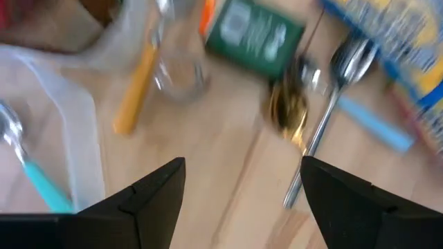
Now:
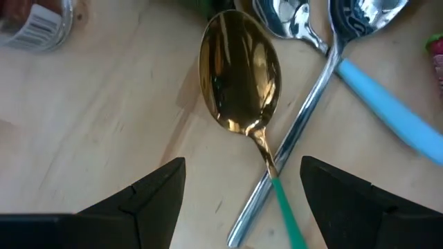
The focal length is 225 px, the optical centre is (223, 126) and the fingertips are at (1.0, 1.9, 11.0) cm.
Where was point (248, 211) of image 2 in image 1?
[293, 188]
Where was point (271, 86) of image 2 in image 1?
[304, 110]
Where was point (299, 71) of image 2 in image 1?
[315, 107]
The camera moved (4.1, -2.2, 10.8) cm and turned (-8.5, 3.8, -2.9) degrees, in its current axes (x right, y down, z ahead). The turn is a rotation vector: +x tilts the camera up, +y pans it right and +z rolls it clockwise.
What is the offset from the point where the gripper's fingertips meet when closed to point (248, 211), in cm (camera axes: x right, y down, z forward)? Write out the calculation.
Match in image 1: (293, 188)
Lens distortion: small
Corrected for the turn = (293, 188) rotated by (8.5, -3.8, 2.9) degrees = (273, 155)
Shift in y = 155 - 211 = -56 px
Pixels from centre = 155 - 126 = 29 px
Depth = (focal length × move down - pixels from centre × move ahead) / shift = (225 × (-2.2) - 29 × 10.8) / (-56) = (-495 - 313.2) / (-56) = -808.2 / (-56) = 14.4 cm
Right of the camera = (x - centre x) × depth / focal length = (248 - 223) × 14.4 / 225 = 1.6 cm
Down from the camera = (y - centre y) × depth / focal length = (211 - 126) × 14.4 / 225 = 5.4 cm
Offset = (right, down, depth) - fingertips = (1.6, 5.4, 14.4) - (1.0, 1.9, 11.0) = (0.6, 3.5, 3.4) cm
If I closed now, would that point be between the fingertips? no
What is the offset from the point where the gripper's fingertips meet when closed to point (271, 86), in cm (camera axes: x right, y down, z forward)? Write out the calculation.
Match in image 1: (304, 110)
Lens distortion: small
Corrected for the turn = (304, 110) rotated by (8.5, -3.8, 2.9) degrees = (290, 80)
Shift in x = 290 - 271 = 19 px
Pixels from centre = 290 - 223 = 67 px
Depth = (focal length × move right - pixels from centre × move ahead) / shift = (225 × 4.1 - 67 × 10.8) / 19 = (922.5 - 723.6) / 19 = 198.9 / 19 = 10.5 cm
Right of the camera = (x - centre x) × depth / focal length = (271 - 223) × 10.5 / 225 = 2.2 cm
Down from the camera = (y - centre y) × depth / focal length = (86 - 126) × 10.5 / 225 = -1.9 cm
Offset = (right, down, depth) - fingertips = (2.2, -1.9, 10.5) - (1.0, 1.9, 11.0) = (1.2, -3.8, -0.5) cm
If I closed now, would that point be between the fingertips? no
